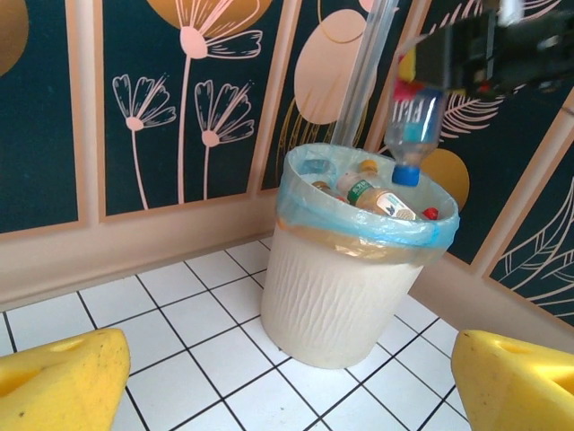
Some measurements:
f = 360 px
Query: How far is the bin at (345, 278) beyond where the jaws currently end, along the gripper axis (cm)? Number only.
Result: 31.1
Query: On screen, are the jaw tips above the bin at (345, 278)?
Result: no
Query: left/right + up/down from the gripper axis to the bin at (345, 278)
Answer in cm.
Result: right by 7.6, then down by 20.5
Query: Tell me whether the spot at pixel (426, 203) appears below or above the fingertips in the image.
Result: above
